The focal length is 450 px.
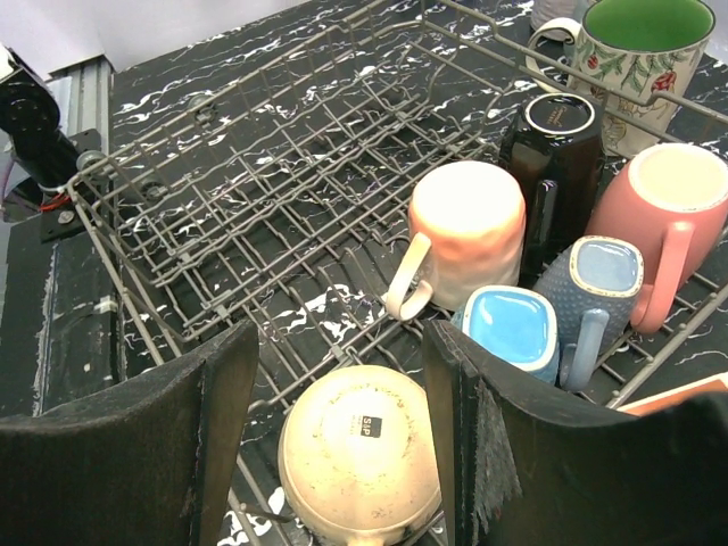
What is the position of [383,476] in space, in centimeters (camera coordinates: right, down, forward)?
(0.9, 9.9, 22.2)

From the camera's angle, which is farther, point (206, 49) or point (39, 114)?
point (206, 49)

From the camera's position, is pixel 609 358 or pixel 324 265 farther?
pixel 324 265

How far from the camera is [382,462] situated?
22.4cm

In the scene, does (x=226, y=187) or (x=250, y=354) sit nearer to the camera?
(x=250, y=354)

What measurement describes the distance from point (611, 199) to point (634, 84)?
0.149 meters

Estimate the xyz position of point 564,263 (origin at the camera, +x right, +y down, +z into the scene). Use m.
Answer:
(0.127, -0.009, 0.284)

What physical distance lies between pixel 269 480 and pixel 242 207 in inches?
11.30

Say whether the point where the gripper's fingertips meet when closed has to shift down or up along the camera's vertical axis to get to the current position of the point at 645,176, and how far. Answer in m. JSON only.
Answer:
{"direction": "up", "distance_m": 0.081}

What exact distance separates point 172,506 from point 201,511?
0.018 meters

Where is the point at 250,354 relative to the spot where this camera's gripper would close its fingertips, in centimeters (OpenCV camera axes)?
(-2.9, 0.9, -0.3)

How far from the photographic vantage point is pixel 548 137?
30.6cm

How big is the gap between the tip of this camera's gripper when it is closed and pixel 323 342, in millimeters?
239

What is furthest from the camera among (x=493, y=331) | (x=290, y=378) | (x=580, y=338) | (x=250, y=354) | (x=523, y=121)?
(x=290, y=378)

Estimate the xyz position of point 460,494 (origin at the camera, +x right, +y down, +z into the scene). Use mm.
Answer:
(23, 53, 108)

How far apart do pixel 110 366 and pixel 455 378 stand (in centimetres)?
39.9

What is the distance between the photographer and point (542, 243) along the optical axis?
1.092 feet

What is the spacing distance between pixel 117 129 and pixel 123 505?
0.686m

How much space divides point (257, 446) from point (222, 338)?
0.254 metres

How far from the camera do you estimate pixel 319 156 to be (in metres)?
0.519

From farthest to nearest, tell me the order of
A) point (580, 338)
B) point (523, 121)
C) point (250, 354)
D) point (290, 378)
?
1. point (290, 378)
2. point (523, 121)
3. point (580, 338)
4. point (250, 354)

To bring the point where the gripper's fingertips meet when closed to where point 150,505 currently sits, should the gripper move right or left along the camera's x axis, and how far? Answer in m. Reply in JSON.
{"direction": "left", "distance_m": 0.028}

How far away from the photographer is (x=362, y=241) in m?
0.434

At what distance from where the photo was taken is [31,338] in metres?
0.441

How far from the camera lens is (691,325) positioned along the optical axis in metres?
0.244

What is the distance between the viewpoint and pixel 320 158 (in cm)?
51.3

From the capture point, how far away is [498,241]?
0.303 metres
